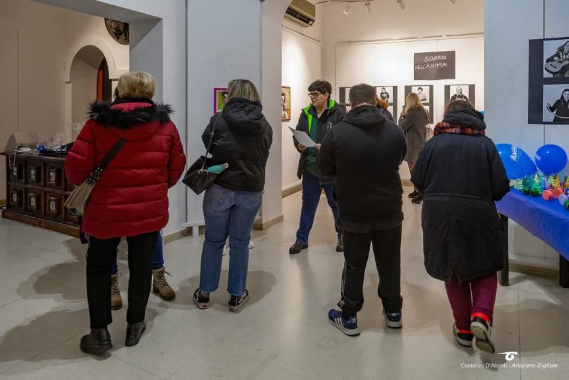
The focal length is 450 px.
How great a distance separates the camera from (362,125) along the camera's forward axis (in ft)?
8.25

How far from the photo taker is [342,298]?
282cm

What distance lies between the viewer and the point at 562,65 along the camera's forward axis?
352cm

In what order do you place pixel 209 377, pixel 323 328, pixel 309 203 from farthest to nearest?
pixel 309 203 > pixel 323 328 > pixel 209 377

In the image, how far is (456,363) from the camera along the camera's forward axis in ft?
8.02

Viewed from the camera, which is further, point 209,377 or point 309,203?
point 309,203

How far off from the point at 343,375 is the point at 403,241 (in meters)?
2.88

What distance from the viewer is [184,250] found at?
15.0 feet

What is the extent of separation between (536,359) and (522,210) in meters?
0.94

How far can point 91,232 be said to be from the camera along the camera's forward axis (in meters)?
2.40

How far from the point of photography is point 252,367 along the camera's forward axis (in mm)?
2424

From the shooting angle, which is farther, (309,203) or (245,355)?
(309,203)

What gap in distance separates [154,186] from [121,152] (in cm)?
27

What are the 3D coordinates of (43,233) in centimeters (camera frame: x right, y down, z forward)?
(-280, 50, 527)

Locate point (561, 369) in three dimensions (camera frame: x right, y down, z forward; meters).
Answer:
(1.46, 0.94, 2.38)

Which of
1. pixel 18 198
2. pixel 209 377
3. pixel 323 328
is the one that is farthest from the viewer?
pixel 18 198

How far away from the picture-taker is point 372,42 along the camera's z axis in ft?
28.3

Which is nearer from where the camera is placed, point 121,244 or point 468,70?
point 121,244

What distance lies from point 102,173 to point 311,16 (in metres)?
6.63

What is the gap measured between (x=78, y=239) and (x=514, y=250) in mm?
4400

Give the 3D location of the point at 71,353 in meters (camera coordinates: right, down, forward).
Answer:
(-1.21, 0.92, 2.56)

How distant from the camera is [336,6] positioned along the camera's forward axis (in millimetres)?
8836

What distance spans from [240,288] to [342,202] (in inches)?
39.0
